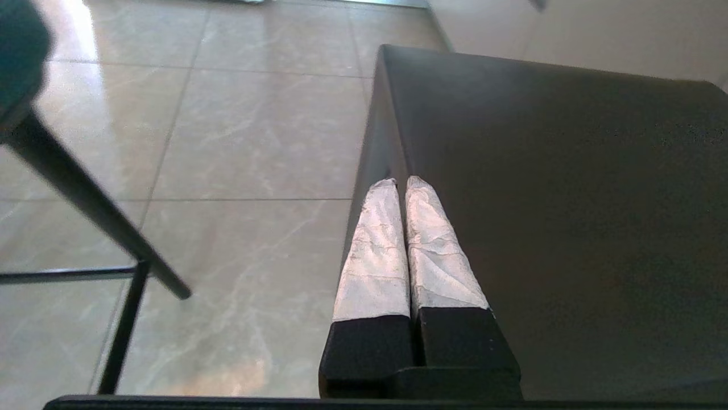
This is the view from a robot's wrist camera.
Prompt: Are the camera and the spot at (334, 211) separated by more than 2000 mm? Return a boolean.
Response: false

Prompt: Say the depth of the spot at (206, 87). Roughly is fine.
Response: 127 cm

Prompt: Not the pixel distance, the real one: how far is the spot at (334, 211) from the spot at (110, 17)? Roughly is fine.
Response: 140 cm

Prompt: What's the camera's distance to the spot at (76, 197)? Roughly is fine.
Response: 45 cm

